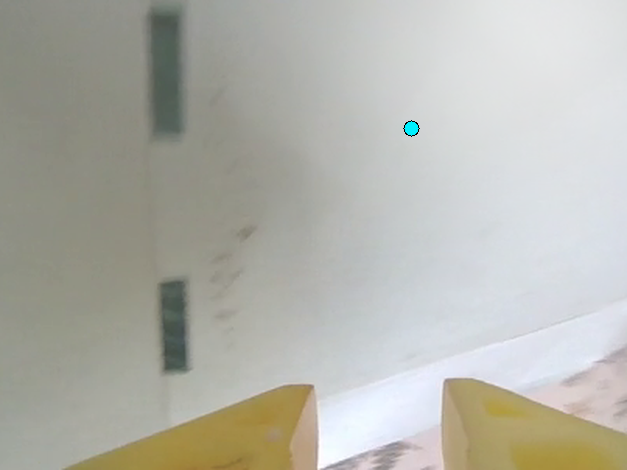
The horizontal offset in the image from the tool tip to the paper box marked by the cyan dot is 0.8cm right.
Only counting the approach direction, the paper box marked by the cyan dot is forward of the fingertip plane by 6.6cm.
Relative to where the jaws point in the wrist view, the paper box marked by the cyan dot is 2.2cm up.
